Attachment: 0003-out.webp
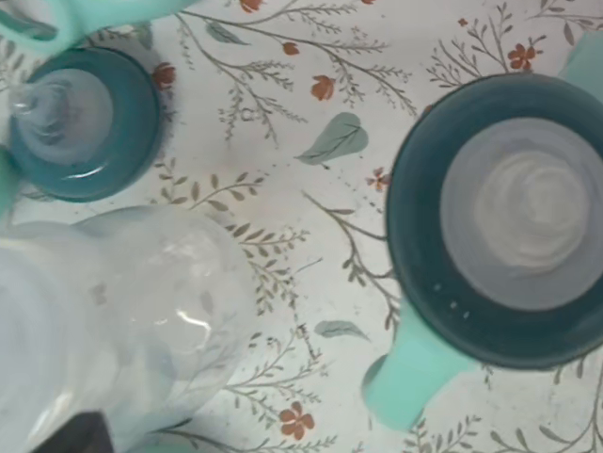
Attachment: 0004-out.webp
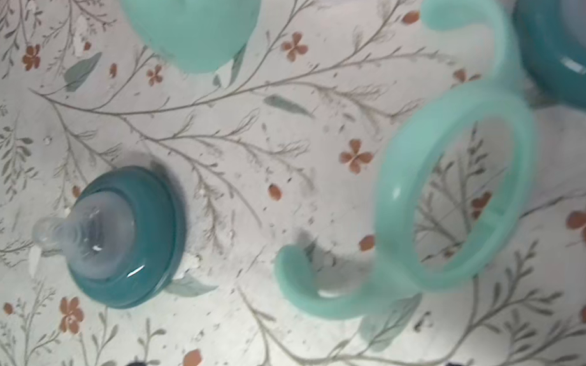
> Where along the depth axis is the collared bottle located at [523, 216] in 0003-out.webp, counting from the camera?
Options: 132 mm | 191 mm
132 mm
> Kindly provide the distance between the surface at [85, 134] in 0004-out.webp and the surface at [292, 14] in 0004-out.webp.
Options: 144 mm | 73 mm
144 mm
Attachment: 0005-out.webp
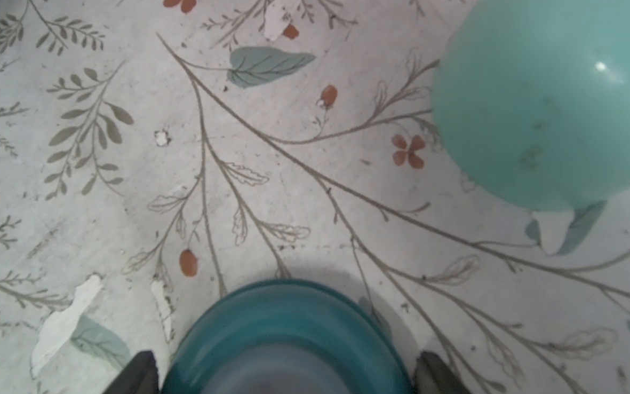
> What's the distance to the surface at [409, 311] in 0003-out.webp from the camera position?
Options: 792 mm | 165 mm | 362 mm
165 mm
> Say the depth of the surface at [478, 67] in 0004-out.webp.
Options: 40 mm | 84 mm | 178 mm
178 mm
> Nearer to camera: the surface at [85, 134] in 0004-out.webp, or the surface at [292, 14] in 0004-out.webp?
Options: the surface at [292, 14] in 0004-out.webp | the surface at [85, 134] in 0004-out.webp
the surface at [292, 14] in 0004-out.webp
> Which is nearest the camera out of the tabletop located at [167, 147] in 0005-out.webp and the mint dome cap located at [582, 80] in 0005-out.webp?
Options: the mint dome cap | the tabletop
the mint dome cap
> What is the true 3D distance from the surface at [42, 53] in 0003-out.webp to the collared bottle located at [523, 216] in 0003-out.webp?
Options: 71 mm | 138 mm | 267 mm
267 mm
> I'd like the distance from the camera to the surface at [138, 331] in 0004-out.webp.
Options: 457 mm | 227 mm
227 mm
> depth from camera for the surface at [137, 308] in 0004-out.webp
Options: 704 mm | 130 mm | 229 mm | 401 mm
229 mm
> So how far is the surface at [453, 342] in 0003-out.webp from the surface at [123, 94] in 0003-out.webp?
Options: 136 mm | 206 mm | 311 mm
206 mm
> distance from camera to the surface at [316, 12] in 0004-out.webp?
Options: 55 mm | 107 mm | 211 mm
211 mm
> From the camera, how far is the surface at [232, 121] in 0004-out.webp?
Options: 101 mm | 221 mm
221 mm
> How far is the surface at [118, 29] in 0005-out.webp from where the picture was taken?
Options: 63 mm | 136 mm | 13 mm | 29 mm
136 mm
